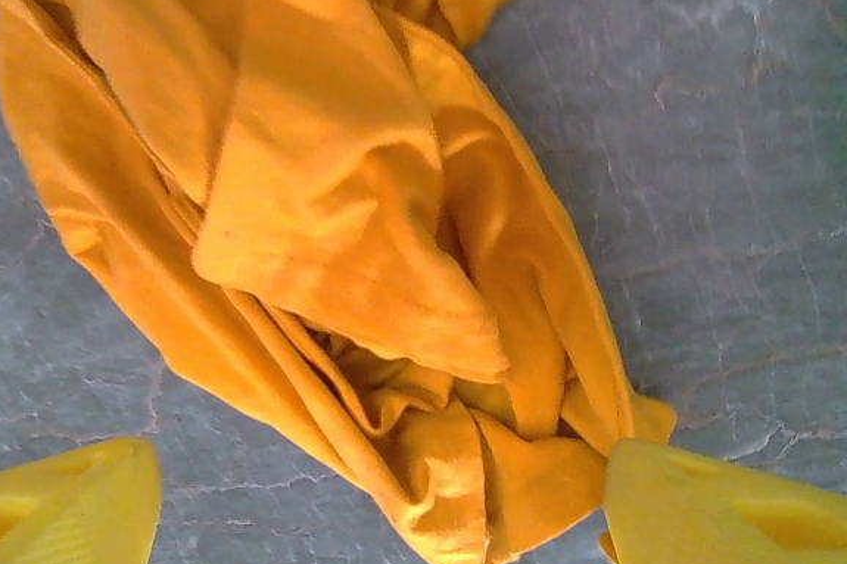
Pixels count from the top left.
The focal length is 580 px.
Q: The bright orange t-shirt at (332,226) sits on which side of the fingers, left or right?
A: left
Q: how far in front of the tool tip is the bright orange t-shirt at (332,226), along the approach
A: approximately 11.9 cm
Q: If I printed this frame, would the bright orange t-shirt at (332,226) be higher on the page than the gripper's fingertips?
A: yes
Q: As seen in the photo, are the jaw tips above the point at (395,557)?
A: yes
